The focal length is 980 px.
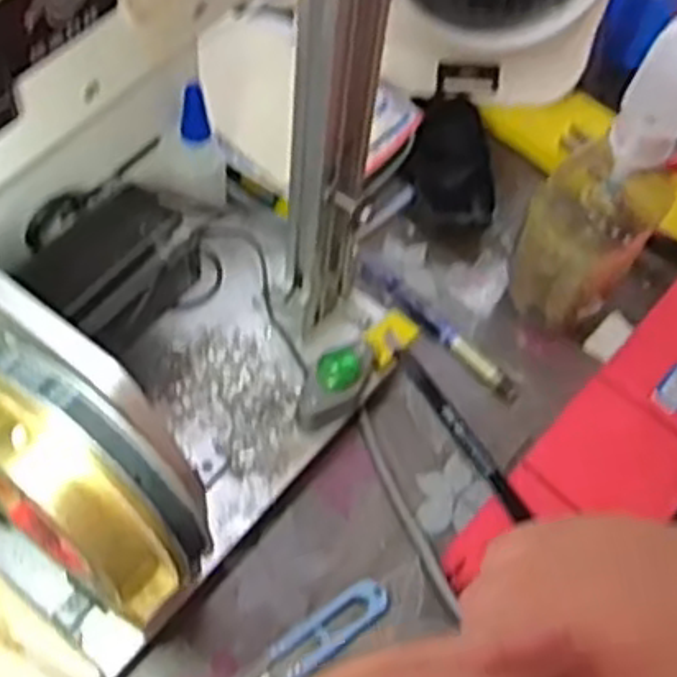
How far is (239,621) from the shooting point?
20.64 inches

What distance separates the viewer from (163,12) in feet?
1.432

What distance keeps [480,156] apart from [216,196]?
190mm

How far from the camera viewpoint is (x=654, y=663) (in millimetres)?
300

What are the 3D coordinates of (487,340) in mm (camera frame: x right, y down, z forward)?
(94, 2, 625)

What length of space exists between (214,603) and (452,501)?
0.147 m

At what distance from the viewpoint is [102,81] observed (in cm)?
43.3

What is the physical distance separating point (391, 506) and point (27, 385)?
26.0 centimetres

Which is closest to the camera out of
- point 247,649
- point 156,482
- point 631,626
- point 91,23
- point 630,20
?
point 631,626

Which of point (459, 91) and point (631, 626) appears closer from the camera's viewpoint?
point (631, 626)

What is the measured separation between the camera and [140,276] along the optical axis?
1.597ft

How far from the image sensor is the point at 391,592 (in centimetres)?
53.5

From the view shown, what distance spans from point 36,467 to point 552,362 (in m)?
0.358

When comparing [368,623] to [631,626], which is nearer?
[631,626]

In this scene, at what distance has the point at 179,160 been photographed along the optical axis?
574 mm

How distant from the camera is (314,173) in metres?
0.475

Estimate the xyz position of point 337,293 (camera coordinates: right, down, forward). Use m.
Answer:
(-0.001, -0.027, 0.589)

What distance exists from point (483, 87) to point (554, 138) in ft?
0.200

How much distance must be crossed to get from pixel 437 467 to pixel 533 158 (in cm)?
24.2

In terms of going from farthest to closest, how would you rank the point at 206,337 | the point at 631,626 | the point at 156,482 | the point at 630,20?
the point at 630,20
the point at 206,337
the point at 156,482
the point at 631,626

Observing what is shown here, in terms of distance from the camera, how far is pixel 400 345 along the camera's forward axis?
57.6cm

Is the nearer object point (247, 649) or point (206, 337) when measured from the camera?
point (247, 649)

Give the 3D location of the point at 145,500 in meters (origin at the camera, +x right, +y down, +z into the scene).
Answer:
(-0.070, 0.059, 0.354)
